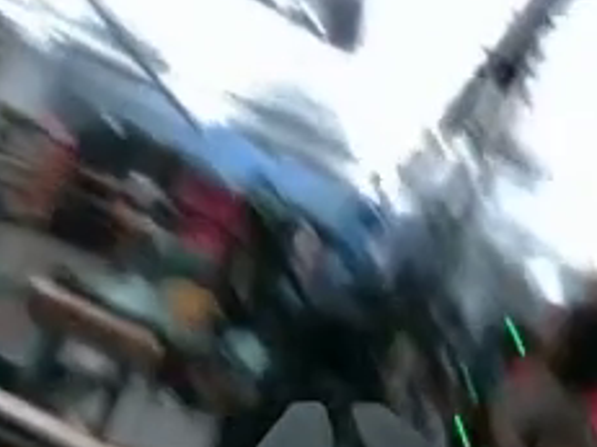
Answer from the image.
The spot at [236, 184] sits 5.39 metres from the camera.
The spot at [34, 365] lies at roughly 2.01 metres from the camera.
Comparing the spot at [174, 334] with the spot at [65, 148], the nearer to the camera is the spot at [174, 334].
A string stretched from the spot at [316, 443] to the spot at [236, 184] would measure 5.33 metres.
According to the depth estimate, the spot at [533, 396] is 2.13 metres from the camera.
